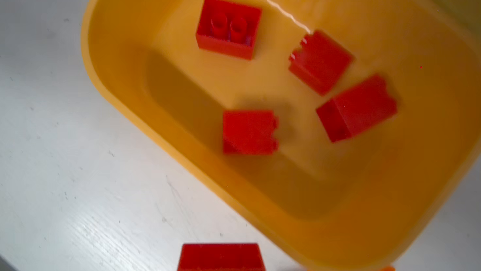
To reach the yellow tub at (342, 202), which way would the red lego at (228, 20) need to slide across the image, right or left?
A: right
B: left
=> A
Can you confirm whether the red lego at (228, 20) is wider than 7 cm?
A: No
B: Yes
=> A
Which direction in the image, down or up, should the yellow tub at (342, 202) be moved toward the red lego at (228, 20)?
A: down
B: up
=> B
